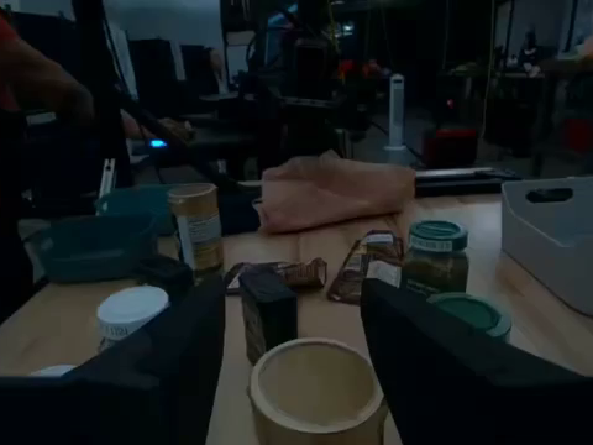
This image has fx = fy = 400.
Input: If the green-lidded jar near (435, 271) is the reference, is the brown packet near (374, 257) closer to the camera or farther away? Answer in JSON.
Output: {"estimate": "farther"}
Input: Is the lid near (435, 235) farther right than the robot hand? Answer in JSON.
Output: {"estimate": true}
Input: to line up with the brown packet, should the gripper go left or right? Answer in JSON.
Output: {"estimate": "right"}
